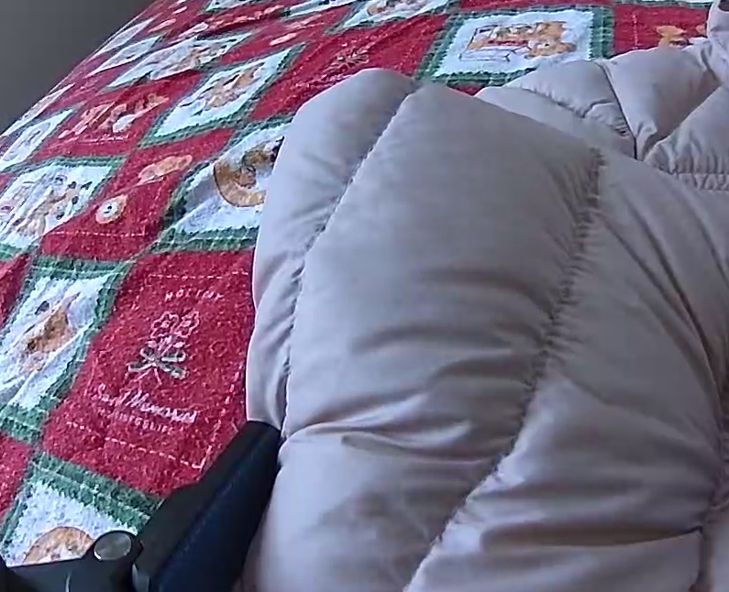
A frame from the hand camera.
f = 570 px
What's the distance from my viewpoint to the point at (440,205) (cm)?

The depth is 9.8 cm.

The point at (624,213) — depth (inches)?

It's 4.0 in away.

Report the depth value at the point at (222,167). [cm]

About 24.9 cm.

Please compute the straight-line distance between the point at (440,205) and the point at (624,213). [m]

approx 0.037 m

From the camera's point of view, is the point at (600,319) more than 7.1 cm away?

Yes

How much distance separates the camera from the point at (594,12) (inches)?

Around 10.0 in.

